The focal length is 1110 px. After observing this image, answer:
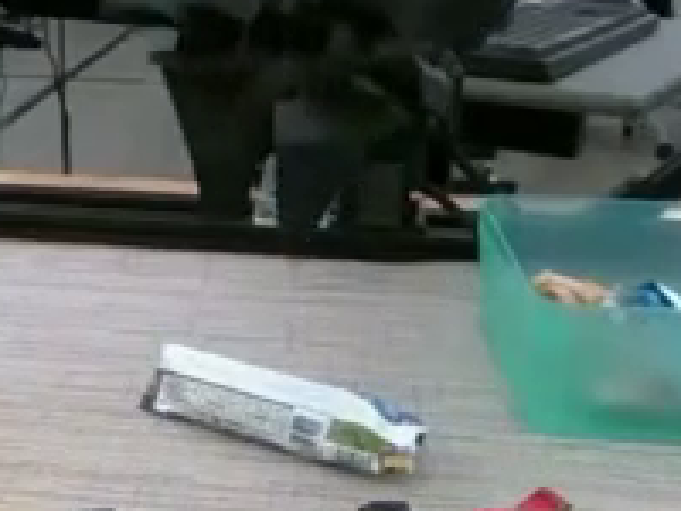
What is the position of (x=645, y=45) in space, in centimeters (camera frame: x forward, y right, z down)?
(123.1, 30.1, -21.1)

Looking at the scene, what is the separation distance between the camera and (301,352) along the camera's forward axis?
59.6 cm

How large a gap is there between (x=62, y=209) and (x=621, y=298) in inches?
14.77

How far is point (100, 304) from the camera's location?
638 millimetres

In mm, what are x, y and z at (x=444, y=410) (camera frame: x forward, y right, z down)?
(548, 47, 76)

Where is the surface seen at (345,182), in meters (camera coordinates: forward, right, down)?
(0.498, -0.001, -0.031)

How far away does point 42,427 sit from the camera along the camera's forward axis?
19.28 inches

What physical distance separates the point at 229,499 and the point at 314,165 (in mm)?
151

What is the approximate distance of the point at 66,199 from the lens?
797mm

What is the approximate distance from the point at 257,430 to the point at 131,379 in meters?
0.090

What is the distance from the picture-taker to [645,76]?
107.9cm

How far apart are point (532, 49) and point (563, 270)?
0.443m

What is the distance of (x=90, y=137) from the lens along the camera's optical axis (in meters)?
3.426

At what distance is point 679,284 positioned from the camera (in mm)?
657

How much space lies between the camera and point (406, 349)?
0.613 m

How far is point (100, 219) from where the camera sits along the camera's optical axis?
757 mm
